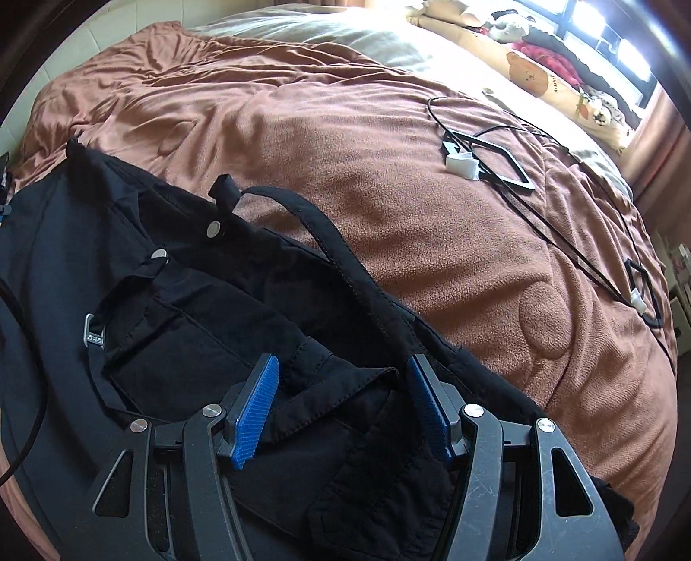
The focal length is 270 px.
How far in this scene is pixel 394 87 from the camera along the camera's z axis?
12.66 inches

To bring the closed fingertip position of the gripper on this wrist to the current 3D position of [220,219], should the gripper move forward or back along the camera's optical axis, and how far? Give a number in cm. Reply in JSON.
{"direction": "forward", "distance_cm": 3.6}

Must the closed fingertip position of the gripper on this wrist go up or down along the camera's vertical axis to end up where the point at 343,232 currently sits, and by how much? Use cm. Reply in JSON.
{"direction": "up", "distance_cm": 7.4}

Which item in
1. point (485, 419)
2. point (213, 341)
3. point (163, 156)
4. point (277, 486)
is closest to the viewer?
point (485, 419)

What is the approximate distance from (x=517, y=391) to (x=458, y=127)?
30.9 cm

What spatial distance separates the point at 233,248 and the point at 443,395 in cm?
14.4

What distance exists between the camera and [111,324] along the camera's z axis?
13.3 centimetres

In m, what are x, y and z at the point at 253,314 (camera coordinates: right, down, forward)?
(-0.047, 0.011, 0.141)

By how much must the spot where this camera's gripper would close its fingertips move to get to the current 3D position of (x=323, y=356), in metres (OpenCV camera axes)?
(-0.010, -0.007, 0.001)

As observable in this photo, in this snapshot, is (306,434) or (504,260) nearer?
(306,434)

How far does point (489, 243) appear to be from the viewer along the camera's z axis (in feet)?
0.53

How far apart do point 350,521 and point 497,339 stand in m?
0.12

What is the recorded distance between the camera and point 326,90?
0.970 ft

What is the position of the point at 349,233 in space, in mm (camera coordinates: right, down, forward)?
(5, -37, 163)

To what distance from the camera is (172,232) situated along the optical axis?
17.3cm

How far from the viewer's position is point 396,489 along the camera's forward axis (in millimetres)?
96

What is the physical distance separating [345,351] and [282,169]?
0.14m

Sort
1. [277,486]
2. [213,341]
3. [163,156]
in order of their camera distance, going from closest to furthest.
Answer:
[277,486] < [213,341] < [163,156]

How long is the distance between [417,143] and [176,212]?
216 mm

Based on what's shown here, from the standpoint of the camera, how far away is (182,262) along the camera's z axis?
16.3 centimetres

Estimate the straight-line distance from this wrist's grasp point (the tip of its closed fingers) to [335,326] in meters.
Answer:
0.02

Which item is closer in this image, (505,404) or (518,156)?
(505,404)

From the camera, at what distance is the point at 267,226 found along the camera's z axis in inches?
6.71

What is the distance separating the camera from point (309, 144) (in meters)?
0.19

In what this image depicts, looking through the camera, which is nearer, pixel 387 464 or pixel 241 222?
pixel 387 464

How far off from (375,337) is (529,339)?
98 mm

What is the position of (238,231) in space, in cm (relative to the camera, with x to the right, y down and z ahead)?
(-6.5, -4.0, 16.1)
